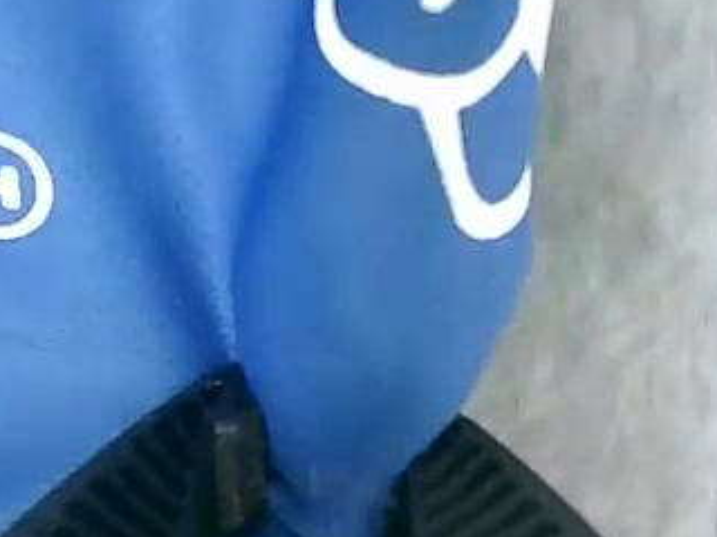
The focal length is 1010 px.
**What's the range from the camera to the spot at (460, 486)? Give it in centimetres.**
10.8 cm

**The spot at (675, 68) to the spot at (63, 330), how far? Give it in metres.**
0.110 m

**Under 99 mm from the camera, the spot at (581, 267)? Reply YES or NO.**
NO

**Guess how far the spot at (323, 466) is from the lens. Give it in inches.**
5.0 in

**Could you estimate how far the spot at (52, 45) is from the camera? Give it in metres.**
0.129 m

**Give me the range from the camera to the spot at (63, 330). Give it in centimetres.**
13.9 cm

